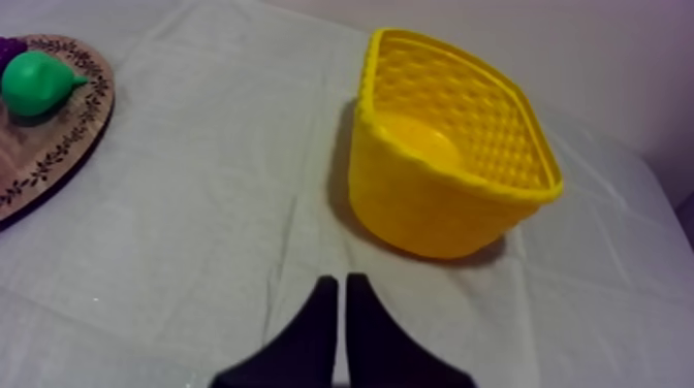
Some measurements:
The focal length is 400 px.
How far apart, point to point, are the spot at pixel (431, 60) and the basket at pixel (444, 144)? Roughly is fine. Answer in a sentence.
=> The basket at pixel (444, 144) lies at a distance from the spot at pixel (431, 60) of about 101 mm.
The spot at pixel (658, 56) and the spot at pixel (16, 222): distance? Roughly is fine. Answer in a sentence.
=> distance from the spot at pixel (658, 56) to the spot at pixel (16, 222) is roughly 931 mm
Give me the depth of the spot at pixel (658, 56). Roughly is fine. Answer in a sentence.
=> The camera sees the spot at pixel (658, 56) at a depth of 561 mm.
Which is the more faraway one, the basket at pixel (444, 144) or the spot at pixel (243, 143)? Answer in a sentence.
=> Of the pair the basket at pixel (444, 144) and the spot at pixel (243, 143), the one farther out is the basket at pixel (444, 144).
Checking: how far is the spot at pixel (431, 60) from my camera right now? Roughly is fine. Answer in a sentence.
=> The spot at pixel (431, 60) is at a depth of 417 mm.
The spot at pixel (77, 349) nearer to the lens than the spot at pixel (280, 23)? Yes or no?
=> Yes
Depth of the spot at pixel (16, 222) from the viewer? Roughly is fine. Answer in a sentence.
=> Measured from the camera, the spot at pixel (16, 222) is 225 mm away.
